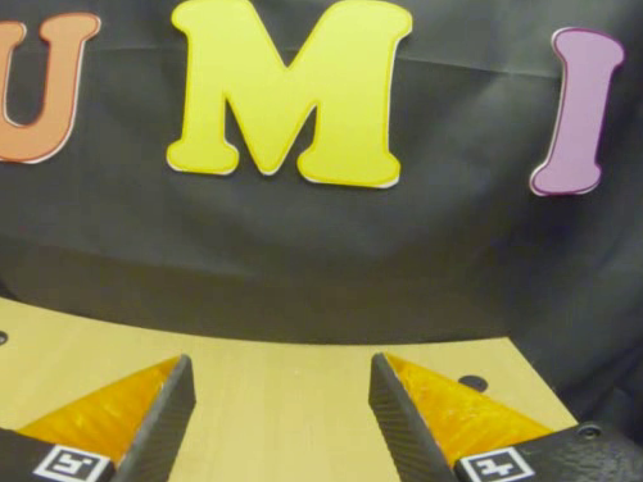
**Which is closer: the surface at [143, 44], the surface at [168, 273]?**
the surface at [143, 44]

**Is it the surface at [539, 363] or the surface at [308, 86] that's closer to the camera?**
the surface at [308, 86]

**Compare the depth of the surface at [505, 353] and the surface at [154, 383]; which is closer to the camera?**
the surface at [154, 383]

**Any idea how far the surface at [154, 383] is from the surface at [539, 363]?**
~34.0 inches

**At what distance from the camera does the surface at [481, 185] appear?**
~23.4 inches

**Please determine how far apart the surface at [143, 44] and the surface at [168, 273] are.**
~16.9 inches

